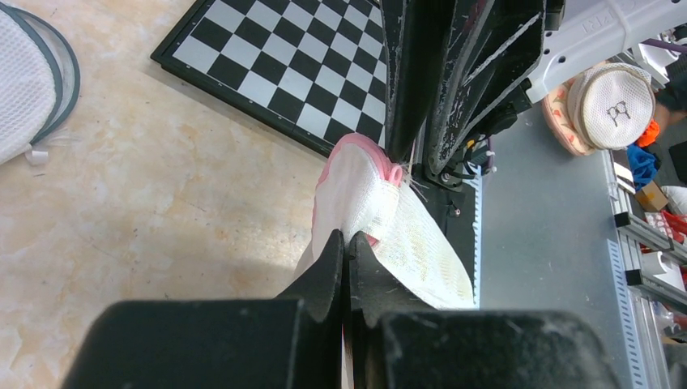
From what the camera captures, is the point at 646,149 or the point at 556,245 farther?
the point at 646,149

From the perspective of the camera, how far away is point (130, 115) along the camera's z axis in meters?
0.338

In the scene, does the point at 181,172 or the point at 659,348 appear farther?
the point at 659,348

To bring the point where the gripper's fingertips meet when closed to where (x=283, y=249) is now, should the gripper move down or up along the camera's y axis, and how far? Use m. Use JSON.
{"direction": "down", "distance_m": 0.038}

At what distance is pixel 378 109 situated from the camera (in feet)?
1.576

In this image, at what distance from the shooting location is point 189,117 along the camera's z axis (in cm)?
36.6

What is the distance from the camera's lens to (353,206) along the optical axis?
0.476 feet

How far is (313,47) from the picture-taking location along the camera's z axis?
46.1cm

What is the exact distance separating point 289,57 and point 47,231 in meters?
0.305

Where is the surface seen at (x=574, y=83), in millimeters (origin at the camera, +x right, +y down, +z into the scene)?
(468, -231, 719)

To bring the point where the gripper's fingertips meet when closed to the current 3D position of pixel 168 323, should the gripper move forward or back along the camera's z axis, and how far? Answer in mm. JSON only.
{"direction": "back", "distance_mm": 117}

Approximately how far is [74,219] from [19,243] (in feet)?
0.121

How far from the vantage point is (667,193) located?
2918 millimetres

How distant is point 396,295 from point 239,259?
0.288 metres

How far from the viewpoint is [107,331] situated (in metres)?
0.032

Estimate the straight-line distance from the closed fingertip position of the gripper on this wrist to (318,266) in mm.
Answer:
47

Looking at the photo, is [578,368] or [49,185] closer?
[578,368]

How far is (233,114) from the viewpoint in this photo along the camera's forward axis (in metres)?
0.393

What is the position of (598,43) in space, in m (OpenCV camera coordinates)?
(0.272, -0.165, 0.378)

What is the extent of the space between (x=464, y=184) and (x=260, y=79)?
0.331 metres

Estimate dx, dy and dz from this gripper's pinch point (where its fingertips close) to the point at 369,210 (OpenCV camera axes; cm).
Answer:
(0.8, -1.3, -0.6)

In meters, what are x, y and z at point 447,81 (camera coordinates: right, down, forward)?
(0.039, -0.044, 0.137)

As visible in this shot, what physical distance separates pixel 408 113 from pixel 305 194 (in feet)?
0.881

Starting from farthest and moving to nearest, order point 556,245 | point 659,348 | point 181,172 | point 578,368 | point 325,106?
1. point 659,348
2. point 556,245
3. point 325,106
4. point 181,172
5. point 578,368

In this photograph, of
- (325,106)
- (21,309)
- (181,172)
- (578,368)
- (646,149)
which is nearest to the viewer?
(578,368)

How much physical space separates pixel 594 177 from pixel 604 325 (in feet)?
1.071

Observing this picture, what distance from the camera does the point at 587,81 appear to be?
684 mm
